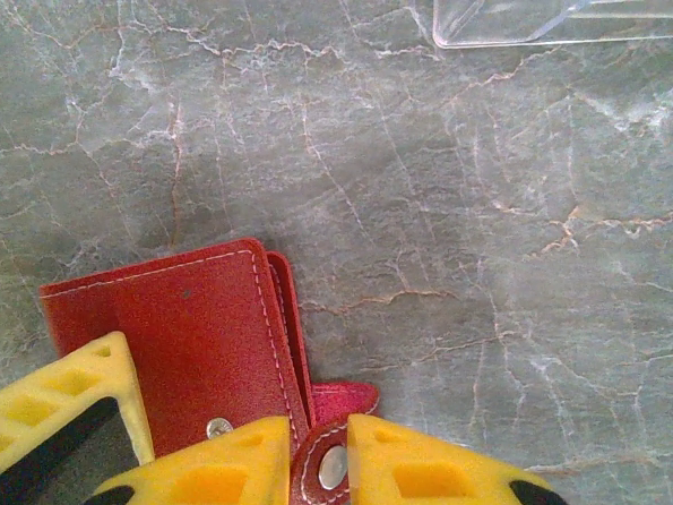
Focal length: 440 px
Prompt: After going 2 in forward, am I still short of the red card holder at (186,328)? (Y/N)
Response: N

Prompt: If the end effector should aim straight at the red card holder at (186,328), what in-plane move is needed? (in inches) Digits only. Use signs: + is left and up.
Response: (1.4, 0.1)

